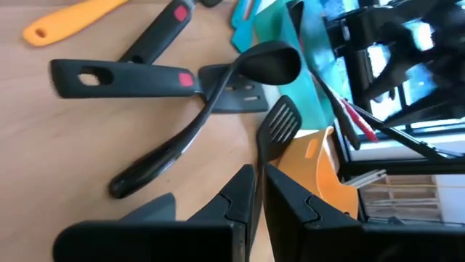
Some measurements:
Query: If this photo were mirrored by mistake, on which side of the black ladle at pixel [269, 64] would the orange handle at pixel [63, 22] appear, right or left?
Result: right
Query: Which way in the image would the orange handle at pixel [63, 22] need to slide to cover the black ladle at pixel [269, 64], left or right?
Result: right
